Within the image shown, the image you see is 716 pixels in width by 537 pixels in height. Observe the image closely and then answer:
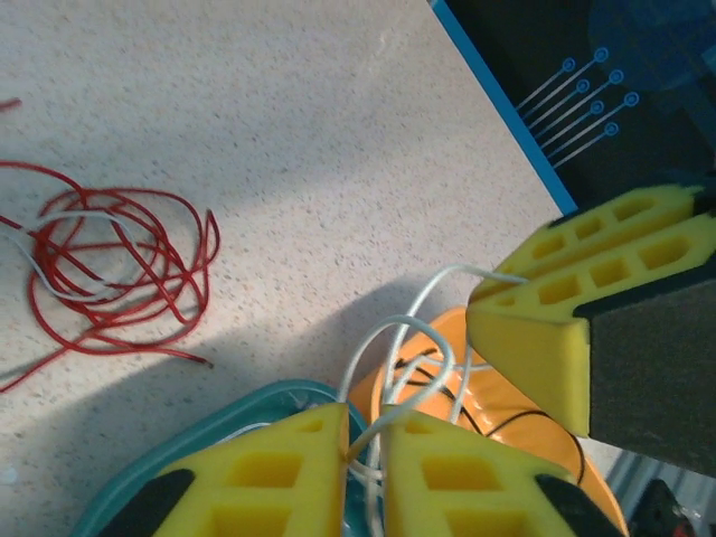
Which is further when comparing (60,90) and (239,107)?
(239,107)

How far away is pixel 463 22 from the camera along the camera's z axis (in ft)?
2.33

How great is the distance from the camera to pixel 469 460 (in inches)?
2.75

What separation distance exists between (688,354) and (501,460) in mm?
51

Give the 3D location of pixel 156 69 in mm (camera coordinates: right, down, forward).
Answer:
(-172, -169, 367)

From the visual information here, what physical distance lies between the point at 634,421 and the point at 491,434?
11.72 inches

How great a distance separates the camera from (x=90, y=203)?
29.6 cm

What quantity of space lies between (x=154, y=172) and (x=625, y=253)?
323 millimetres

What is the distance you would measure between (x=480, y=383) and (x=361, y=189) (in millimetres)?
215

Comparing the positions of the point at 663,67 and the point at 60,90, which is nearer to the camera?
the point at 60,90

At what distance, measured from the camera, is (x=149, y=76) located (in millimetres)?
361

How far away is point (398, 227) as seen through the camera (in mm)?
441

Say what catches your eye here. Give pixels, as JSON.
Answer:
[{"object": "white cable", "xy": [399, 320]}]

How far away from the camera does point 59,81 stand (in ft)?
1.05

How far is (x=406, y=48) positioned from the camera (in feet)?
1.91

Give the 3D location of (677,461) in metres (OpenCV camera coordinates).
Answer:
(0.073, 0.045, 0.099)

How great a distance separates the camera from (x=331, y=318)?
1.181 feet

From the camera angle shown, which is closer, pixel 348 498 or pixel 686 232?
pixel 686 232
